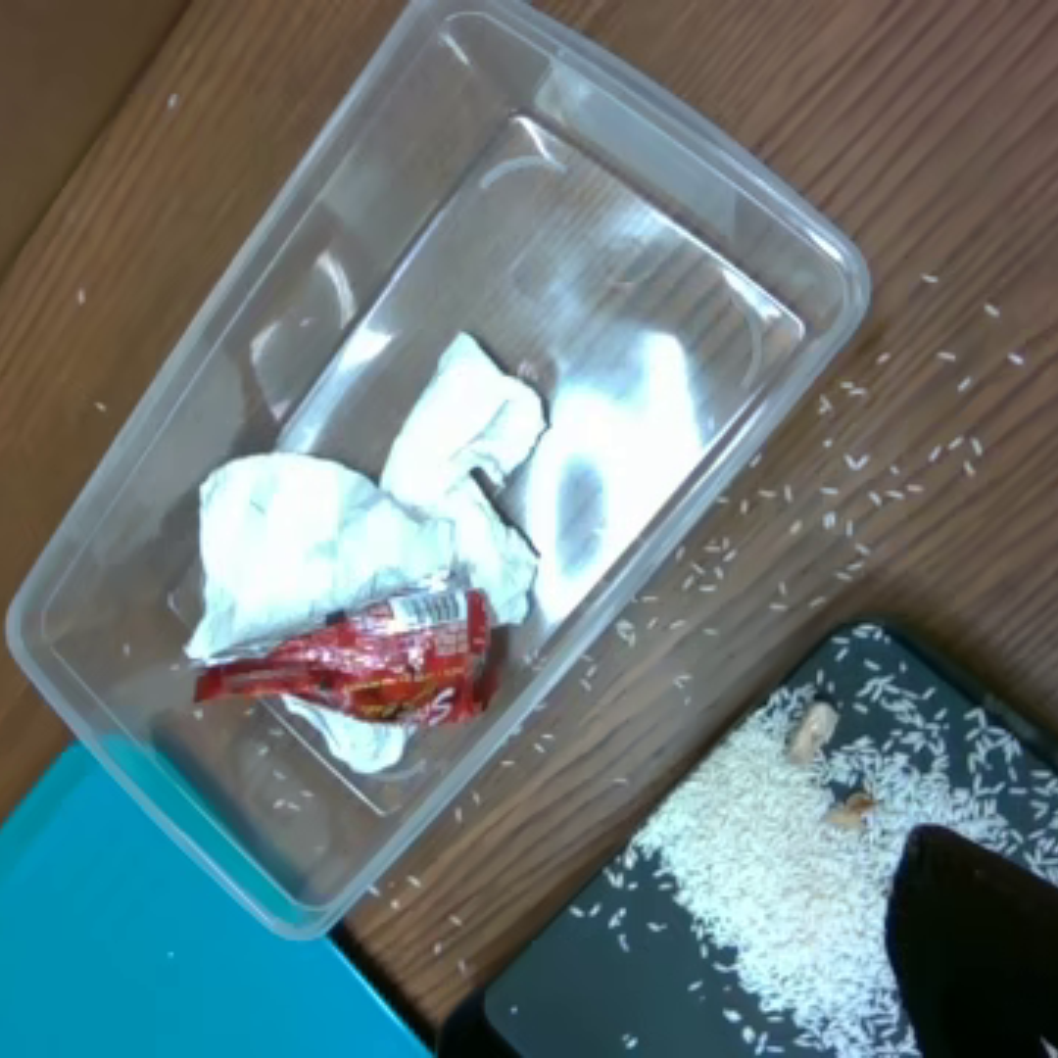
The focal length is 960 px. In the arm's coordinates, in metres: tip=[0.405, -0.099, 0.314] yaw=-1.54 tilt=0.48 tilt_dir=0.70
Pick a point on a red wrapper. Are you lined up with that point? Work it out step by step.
Red wrapper: pixel (389, 665)
Spot straight below the gripper: (670, 564)
Gap right in the image ≈ -0.115 m
Gap up in the image ≈ -0.045 m
Image right, in the arm's axes = (cos(yaw), sin(yaw)) = (cos(-1.54), sin(-1.54)) = (0.031, -1.000)
Image up, in the arm's axes = (-sin(yaw), cos(yaw)) = (1.000, 0.031)
Move = gap right * image right + gap up * image up = -0.115 * (0.031, -1.000) + (-0.045) * (1.000, 0.031) = (-0.049, 0.114) m
New position = tip + move = (0.405, -0.099) + (-0.049, 0.114) = (0.356, 0.015) m
Length of the move = sqrt((-0.049)^2 + 0.114^2) = 0.124 m
Lined up (within 0.02 m)? 0.124 >= 0.02, so no
